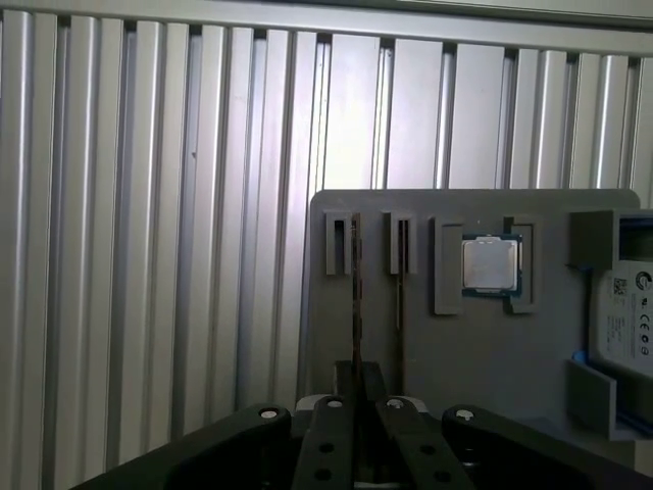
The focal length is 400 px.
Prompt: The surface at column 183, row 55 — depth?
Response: The depth of the surface at column 183, row 55 is 24.3 centimetres.

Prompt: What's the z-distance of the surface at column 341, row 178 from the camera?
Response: The surface at column 341, row 178 appears at a camera distance of 24.7 centimetres.

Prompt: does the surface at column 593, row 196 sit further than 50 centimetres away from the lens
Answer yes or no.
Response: no

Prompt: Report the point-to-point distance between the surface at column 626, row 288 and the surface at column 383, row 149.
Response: The surface at column 626, row 288 and the surface at column 383, row 149 are 15.5 centimetres apart.

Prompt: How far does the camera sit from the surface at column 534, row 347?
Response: The distance from the camera to the surface at column 534, row 347 is 24.8 centimetres.

